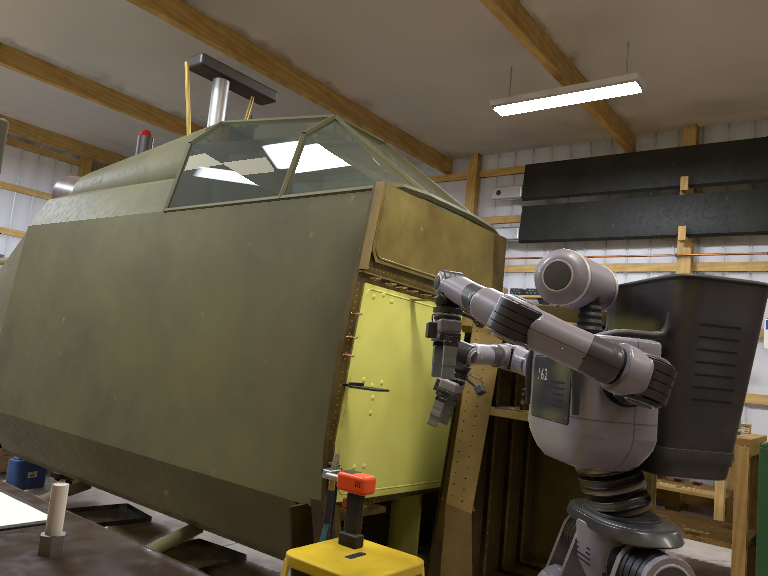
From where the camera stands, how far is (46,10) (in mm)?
5416

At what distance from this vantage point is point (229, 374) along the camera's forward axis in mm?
2629

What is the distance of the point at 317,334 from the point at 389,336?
27.9 centimetres

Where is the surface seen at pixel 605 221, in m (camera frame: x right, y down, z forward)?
(2.347, -0.705, 6.758)

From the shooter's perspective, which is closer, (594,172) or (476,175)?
(594,172)

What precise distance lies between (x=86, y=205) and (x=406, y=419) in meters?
2.538

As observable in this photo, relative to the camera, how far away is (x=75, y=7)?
531.7 centimetres

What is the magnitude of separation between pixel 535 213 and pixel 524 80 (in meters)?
1.832

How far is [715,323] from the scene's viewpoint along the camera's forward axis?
137.9 centimetres

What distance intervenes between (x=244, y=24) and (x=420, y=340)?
12.968 feet

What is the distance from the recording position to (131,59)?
20.398ft

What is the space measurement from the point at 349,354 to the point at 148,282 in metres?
1.497

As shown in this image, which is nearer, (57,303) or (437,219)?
(437,219)

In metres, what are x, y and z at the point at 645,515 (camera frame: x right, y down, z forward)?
(0.592, 0.515, 1.444)

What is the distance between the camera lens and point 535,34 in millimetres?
4818

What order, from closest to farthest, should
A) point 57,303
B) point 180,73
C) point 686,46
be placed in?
point 57,303 < point 686,46 < point 180,73

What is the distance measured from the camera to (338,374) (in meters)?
2.103

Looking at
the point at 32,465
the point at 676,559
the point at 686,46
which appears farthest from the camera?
the point at 686,46

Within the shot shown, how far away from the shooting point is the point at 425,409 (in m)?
2.502

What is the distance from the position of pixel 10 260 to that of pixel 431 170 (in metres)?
5.316

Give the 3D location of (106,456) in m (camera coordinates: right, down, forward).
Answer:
(-1.347, 0.818, 3.095)

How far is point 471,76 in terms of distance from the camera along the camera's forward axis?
5.866 m

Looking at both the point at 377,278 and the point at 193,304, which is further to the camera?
the point at 193,304
